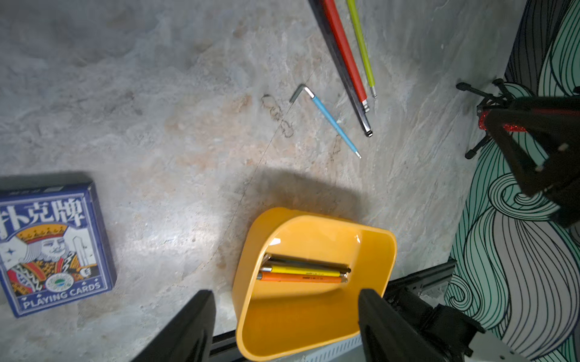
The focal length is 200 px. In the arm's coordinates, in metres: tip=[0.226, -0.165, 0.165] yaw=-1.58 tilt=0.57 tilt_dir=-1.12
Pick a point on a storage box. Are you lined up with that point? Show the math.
Storage box: at (57, 268)
Going straight down, the gripper lands at: (215, 202)
Gap right in the image ≈ -0.126 m
Gap up in the image ≈ -0.025 m
Image right, in the arm's axes = (cos(yaw), sin(yaw)) = (cos(-1.58), sin(-1.58)) = (-0.009, -1.000)
Image up, in the arm's axes = (-sin(yaw), cos(yaw)) = (1.000, -0.009)
Move = gap right * image right + gap up * image up = -0.126 * (-0.009, -1.000) + (-0.025) * (1.000, -0.009) = (-0.024, 0.126) m
Target = tip + move = (0.226, -0.165) + (-0.024, 0.126) = (0.202, -0.039) m
Length of the move = sqrt((-0.024)^2 + 0.126^2) = 0.128 m
Lined up (within 0.02 m)? 0.128 >= 0.02, so no
